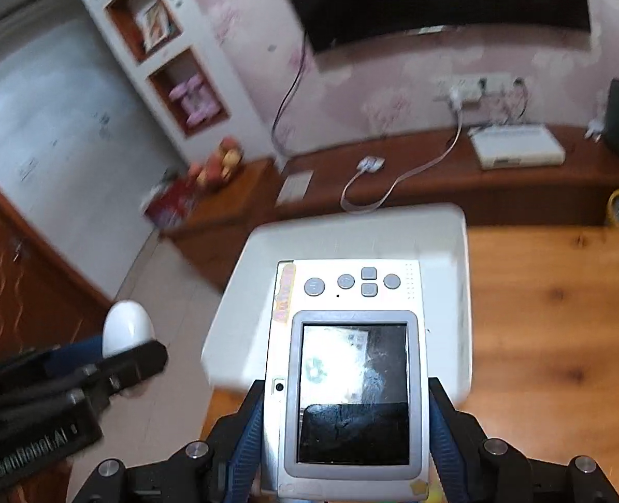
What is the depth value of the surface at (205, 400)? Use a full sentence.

From the viewpoint of this photo, the surface at (205, 400) is 116.3 centimeters away.

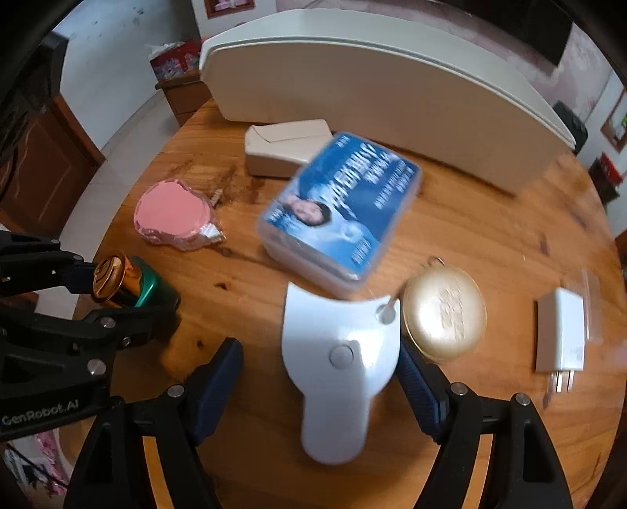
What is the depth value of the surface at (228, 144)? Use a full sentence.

From the viewpoint of this photo, the surface at (228, 144) is 16.7 centimeters away.

